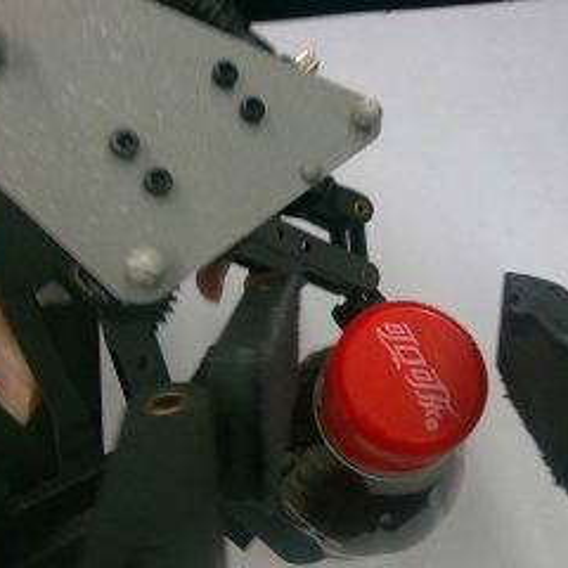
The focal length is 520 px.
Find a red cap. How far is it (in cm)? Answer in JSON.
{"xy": [405, 379], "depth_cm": 9.8}
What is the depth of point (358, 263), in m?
0.165
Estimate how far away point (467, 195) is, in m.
0.363
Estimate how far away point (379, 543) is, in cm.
13.3
